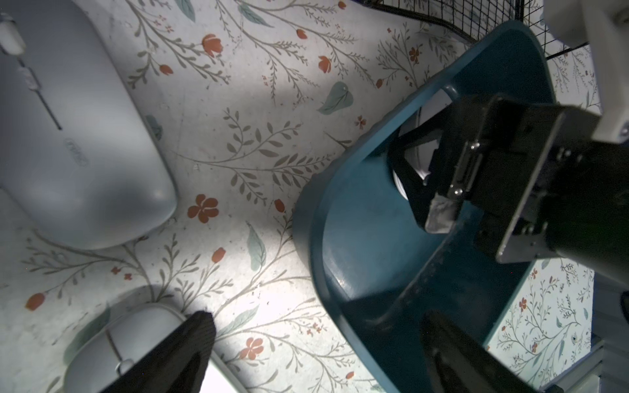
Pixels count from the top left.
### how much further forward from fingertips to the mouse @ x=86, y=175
2.6 centimeters

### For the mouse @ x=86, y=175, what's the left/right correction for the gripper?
left: 9.8 centimeters

